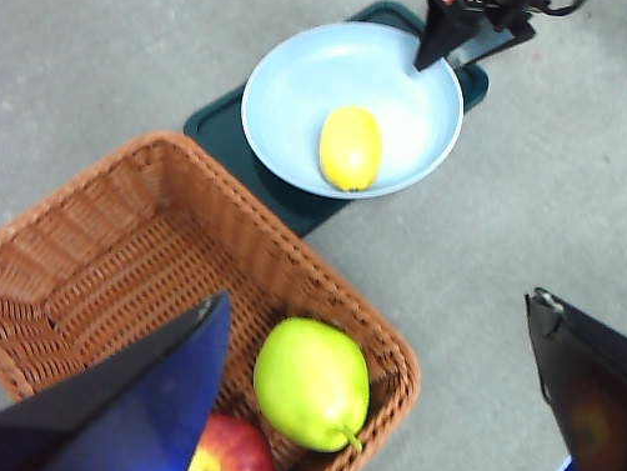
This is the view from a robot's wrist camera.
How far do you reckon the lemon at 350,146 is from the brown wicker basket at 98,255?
Somewhere around 22.3 cm.
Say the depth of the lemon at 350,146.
Approximately 46.9 cm.
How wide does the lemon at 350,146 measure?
Something like 5.4 cm.
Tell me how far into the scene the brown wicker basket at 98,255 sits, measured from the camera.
Approximately 46.3 cm.
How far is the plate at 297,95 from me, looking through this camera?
Estimated at 55.6 cm.
